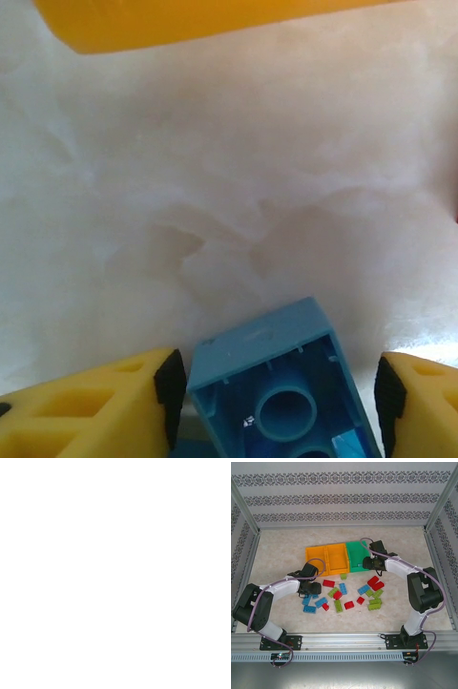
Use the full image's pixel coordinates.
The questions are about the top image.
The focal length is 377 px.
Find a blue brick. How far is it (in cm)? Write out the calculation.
Position in the image: (264, 358)
Endpoints: (208, 431), (350, 374)
Size in the image = sqrt((350 - 208)^2 + (431 - 374)^2) = 153 px
Actual size: about 3.1 cm
Depth = focal length * actual size / size in the image = 377 * 3.1 / 153 = 7.6 cm
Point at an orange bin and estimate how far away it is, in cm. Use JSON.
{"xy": [188, 19], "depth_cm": 8.2}
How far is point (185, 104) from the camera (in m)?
0.09
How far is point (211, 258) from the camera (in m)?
0.09
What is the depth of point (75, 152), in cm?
8.6
